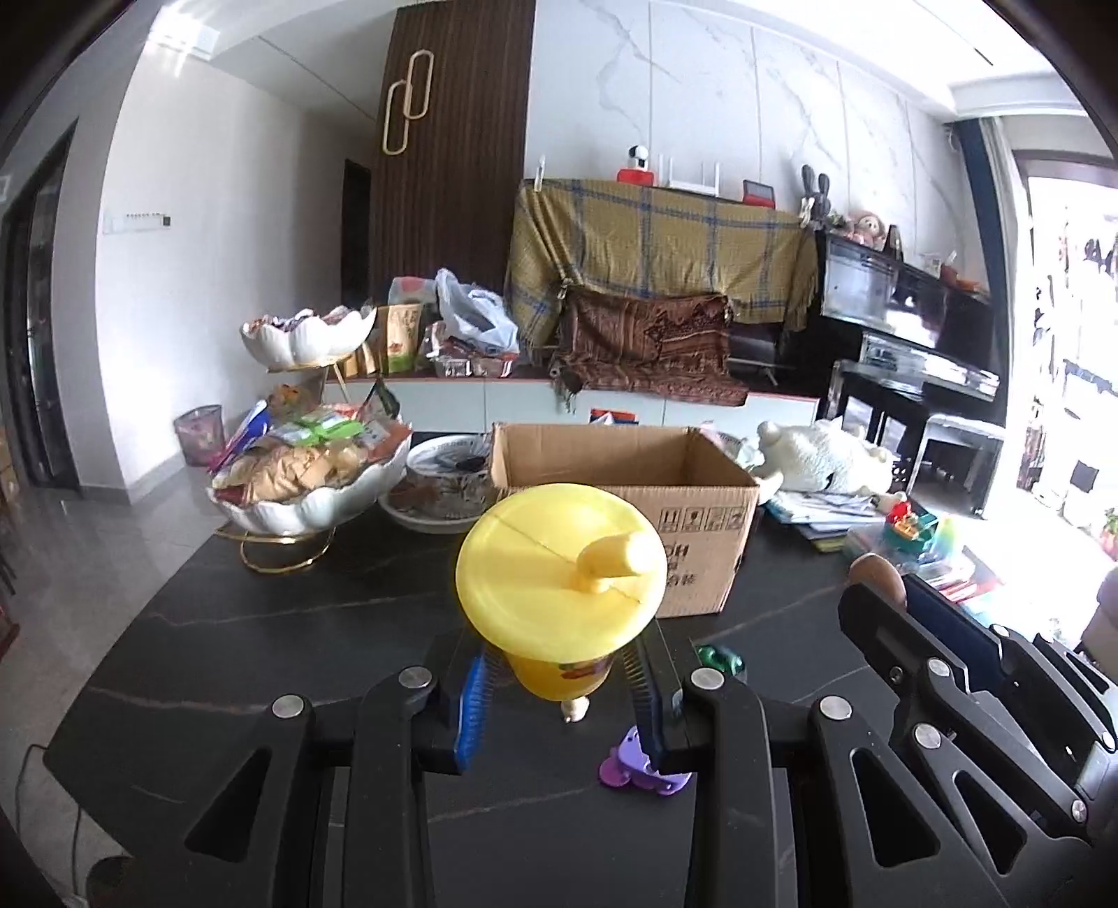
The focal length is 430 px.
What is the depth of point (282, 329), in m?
0.415
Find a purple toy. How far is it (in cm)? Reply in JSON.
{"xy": [627, 764], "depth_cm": 24.4}
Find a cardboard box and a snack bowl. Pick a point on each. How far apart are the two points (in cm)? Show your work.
Cardboard box: at (692, 493), depth ≈ 34.2 cm
Snack bowl: at (320, 508), depth ≈ 38.4 cm
Offset in the image plane ≈ 34.8 cm
Depth offset = 38.4 - 34.2 = 4.2 cm
Straight-line distance = sqrt(offset in the image plane^2 + depth offset^2) = sqrt(34.8^2 + 4.2^2) = 35.1 cm
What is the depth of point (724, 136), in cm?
134.7
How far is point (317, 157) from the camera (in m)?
2.309
